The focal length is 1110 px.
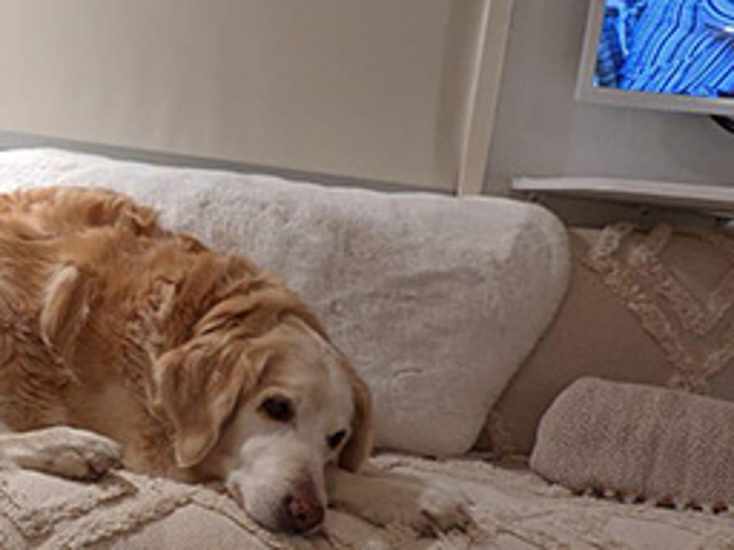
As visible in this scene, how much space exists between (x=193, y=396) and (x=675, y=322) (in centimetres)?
107

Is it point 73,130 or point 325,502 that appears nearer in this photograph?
point 325,502

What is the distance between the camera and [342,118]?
7.82 ft

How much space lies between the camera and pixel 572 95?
8.40 feet

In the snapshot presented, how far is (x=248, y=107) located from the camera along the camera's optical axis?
2.34 m

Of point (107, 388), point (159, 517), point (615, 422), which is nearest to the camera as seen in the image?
point (159, 517)

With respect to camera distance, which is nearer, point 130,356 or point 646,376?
point 130,356

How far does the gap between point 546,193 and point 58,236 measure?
3.79ft

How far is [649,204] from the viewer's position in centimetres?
242

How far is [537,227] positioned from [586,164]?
45 centimetres

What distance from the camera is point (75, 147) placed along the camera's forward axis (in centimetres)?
226

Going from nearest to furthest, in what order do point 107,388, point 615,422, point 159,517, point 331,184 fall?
point 159,517 → point 107,388 → point 615,422 → point 331,184

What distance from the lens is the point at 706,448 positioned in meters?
1.91

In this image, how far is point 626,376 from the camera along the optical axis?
220cm

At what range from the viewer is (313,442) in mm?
1508

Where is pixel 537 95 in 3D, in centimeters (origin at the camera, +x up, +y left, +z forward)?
(39, -35, 254)

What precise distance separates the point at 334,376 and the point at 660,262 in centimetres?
91

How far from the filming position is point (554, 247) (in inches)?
86.0

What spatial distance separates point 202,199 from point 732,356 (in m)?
1.03

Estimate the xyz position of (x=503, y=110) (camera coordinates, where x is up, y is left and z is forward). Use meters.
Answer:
(0.36, -0.28, 2.52)

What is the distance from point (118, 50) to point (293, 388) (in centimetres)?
105

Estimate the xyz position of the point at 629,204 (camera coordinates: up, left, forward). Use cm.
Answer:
(15, -53, 250)
